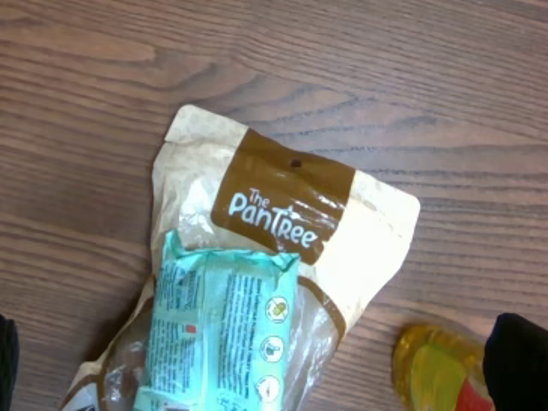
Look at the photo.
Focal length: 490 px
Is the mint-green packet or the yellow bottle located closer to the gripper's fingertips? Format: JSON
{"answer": "mint-green packet"}
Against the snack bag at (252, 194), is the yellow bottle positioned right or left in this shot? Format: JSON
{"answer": "right"}
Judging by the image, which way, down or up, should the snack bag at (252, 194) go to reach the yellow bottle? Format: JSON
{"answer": "down"}
